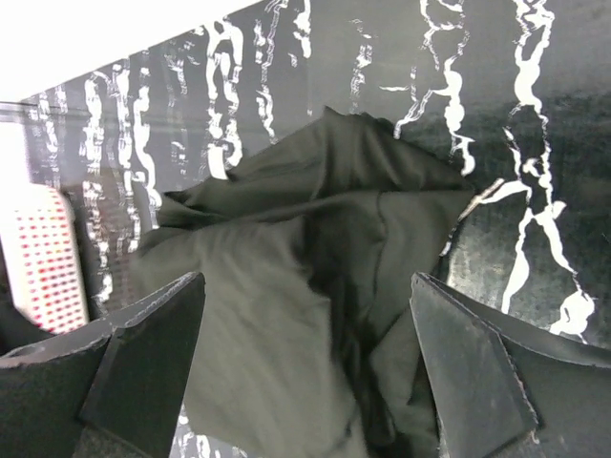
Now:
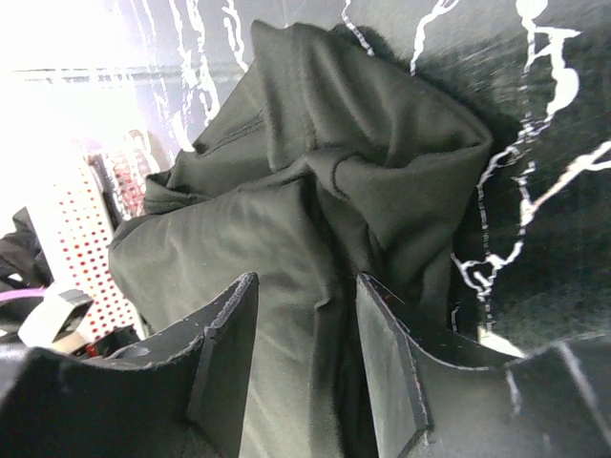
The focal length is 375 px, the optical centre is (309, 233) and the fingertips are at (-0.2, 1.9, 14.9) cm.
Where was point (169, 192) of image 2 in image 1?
[185, 209]
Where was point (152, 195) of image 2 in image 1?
[167, 209]
